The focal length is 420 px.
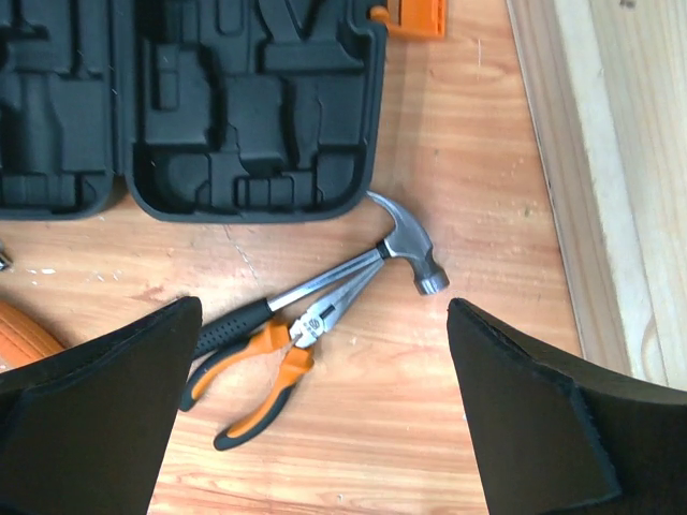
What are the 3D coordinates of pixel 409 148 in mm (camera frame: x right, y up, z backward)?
(43, 66, -259)

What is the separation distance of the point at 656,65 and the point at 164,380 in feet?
0.982

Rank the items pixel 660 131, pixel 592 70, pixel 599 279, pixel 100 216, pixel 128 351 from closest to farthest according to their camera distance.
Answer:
1. pixel 128 351
2. pixel 592 70
3. pixel 599 279
4. pixel 660 131
5. pixel 100 216

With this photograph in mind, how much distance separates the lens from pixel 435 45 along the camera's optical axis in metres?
0.252

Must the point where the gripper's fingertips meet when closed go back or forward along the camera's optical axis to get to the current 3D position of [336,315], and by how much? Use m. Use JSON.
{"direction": "forward", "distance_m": 0.106}

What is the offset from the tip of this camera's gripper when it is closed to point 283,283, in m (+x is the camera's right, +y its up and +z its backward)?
(-0.030, 0.001, -0.123)

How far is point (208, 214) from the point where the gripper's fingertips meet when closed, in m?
0.122

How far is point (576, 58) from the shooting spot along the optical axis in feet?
0.646

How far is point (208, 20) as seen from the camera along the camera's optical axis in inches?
9.90

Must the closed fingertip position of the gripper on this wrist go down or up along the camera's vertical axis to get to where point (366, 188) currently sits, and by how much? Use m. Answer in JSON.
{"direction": "up", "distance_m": 0.056}

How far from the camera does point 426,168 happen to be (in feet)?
0.850

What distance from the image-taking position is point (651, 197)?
0.805 feet

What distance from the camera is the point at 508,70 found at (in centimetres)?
25.0

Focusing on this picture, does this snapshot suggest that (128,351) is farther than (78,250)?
No

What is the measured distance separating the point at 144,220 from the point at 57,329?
0.331 feet

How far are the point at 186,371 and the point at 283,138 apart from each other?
0.145m

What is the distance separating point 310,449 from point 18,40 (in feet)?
1.055

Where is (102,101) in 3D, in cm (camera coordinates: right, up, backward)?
(-14.5, 9.3, -25.2)

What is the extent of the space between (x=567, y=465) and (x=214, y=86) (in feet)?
0.801

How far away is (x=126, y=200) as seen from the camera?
27.5 cm

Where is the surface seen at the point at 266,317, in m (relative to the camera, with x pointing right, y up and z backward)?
(-0.046, -0.039, -0.261)

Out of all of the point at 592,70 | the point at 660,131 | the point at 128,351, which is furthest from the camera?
the point at 660,131

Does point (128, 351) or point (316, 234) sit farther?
point (316, 234)

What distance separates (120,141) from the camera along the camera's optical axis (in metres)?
0.240

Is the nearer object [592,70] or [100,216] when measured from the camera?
[592,70]

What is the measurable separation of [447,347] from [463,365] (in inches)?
5.53

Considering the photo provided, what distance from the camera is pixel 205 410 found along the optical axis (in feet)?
0.931
